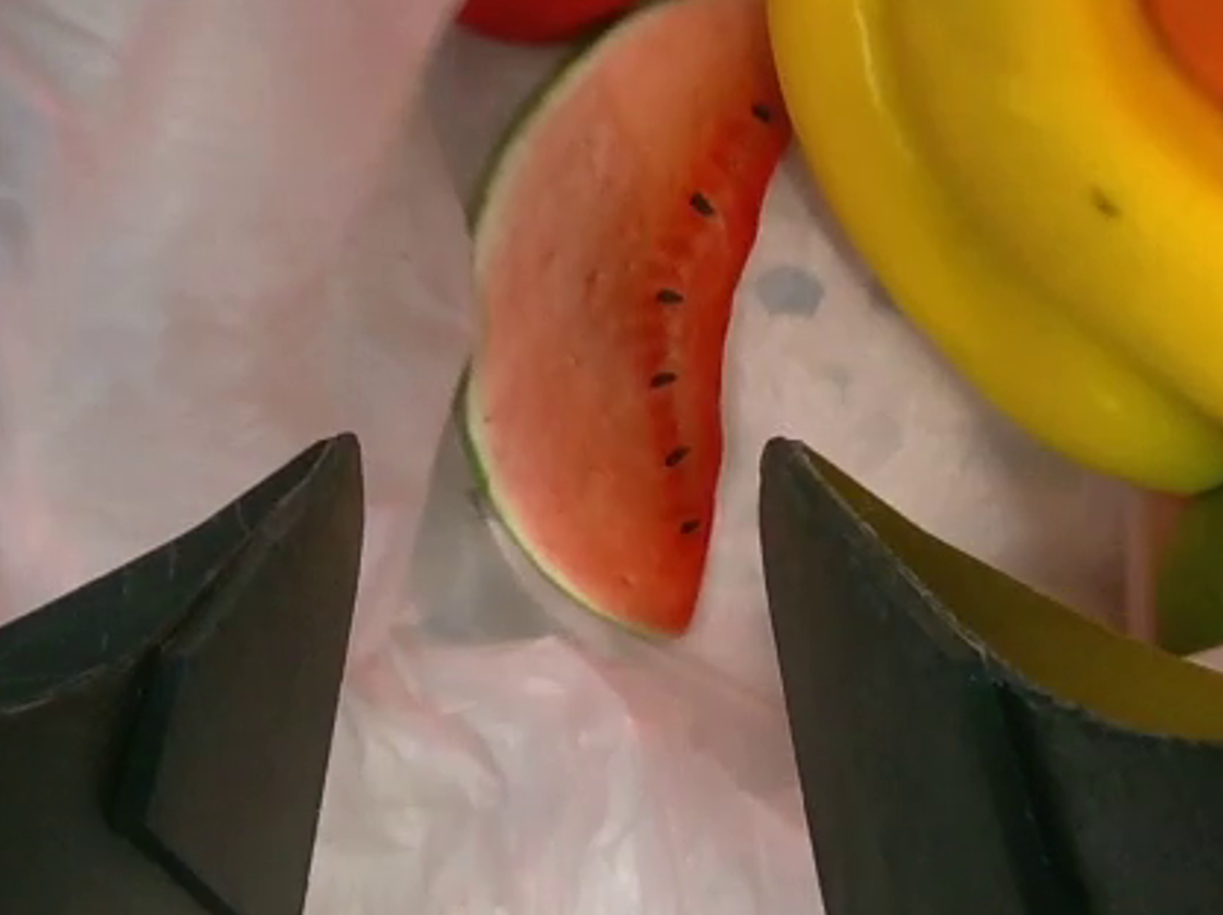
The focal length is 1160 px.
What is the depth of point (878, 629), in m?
0.092
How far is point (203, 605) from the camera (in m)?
0.091
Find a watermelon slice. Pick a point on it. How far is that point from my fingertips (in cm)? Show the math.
Where the fingertips would meet: at (558, 468), depth ≈ 14.9 cm
Watermelon slice: at (620, 312), depth ≈ 25.9 cm
Forward = object depth - fingertip depth = 25.9 - 14.9 = 11.0 cm
Right of the fingertips ≈ 1.3 cm
Down from the fingertips ≈ -2.2 cm
Straight-line distance = √(forward² + right² + down²) = √(11.0² + 1.3² + (-2.2)²) = 11.3 cm
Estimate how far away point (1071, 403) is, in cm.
22.0
